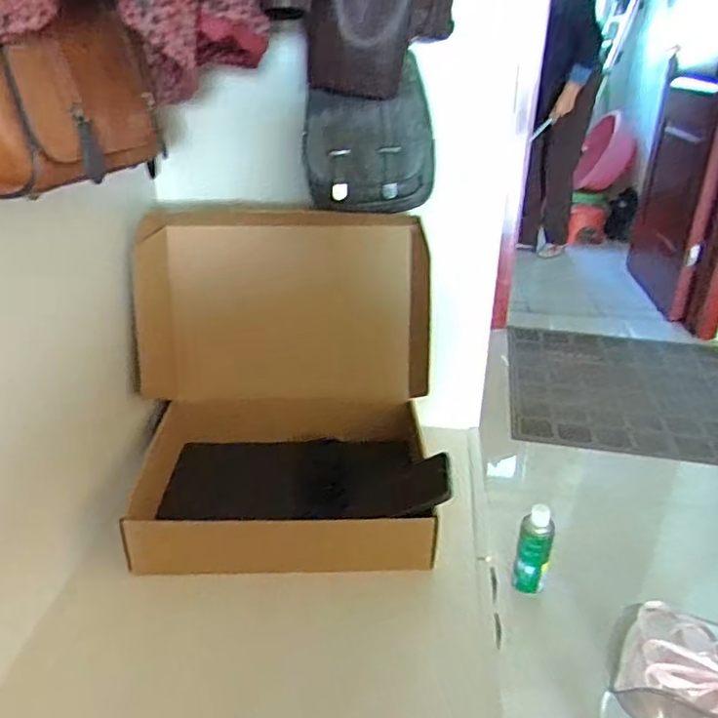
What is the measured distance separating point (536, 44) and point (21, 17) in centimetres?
209.2

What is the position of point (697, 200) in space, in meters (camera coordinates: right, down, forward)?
(1.279, -0.600, 2.340)

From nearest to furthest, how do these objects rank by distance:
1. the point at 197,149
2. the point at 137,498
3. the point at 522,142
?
the point at 137,498 → the point at 197,149 → the point at 522,142

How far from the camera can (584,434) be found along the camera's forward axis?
184.9 centimetres

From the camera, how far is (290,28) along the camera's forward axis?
77.4 cm

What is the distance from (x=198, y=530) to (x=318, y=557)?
146 millimetres

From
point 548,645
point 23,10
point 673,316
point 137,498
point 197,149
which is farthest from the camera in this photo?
point 673,316

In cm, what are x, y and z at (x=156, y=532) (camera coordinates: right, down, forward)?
(-23.9, 20.4, 72.9)

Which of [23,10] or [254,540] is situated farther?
[254,540]

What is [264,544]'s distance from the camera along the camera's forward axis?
741 millimetres

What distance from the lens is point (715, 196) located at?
2.24m

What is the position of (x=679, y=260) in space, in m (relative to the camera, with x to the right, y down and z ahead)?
(1.285, -0.393, 2.480)

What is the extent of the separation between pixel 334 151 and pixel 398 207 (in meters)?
0.10

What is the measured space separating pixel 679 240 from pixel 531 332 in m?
0.78

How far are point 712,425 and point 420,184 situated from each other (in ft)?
4.54

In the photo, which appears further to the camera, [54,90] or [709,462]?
[709,462]

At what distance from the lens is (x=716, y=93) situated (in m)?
2.22

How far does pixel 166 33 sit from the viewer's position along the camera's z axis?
49.7 centimetres

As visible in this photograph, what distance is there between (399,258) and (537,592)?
2.453 feet

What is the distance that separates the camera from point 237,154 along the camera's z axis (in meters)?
0.87

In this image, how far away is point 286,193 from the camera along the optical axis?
881 millimetres

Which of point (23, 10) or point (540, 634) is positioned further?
point (540, 634)

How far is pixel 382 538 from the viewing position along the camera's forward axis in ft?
2.39
